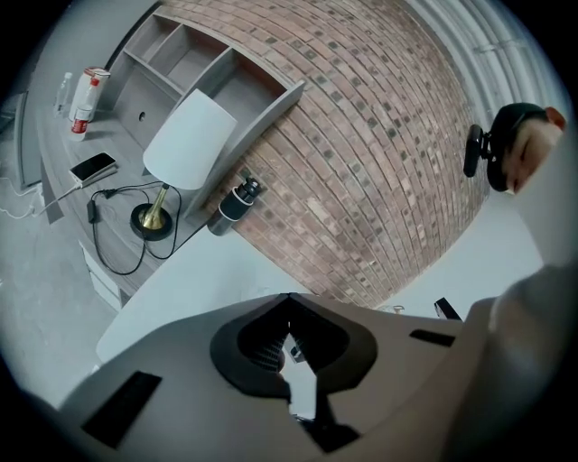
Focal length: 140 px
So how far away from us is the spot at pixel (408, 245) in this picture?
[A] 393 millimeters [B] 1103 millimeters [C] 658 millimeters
C
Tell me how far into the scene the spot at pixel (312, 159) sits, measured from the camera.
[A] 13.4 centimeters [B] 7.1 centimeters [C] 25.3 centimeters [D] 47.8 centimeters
D
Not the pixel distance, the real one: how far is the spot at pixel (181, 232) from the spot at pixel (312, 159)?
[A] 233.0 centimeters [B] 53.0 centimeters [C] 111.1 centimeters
B
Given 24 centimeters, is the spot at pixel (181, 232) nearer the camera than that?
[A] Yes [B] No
B
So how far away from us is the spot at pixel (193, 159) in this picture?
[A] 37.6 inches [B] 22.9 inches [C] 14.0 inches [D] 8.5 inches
D
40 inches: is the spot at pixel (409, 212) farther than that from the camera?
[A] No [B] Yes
A
